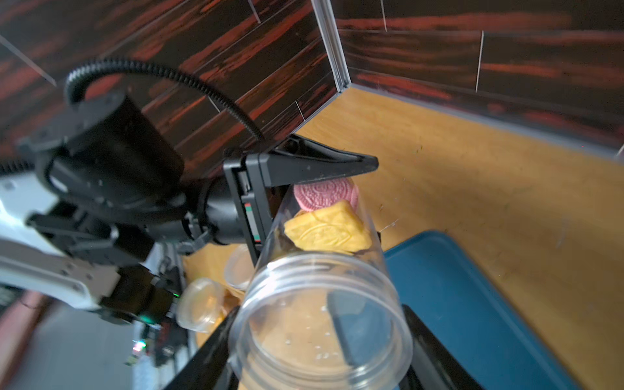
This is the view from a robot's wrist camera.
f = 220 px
Hey, is the pink round cookie within 0.03 meters of your fingertips right now? (yes/no)
no
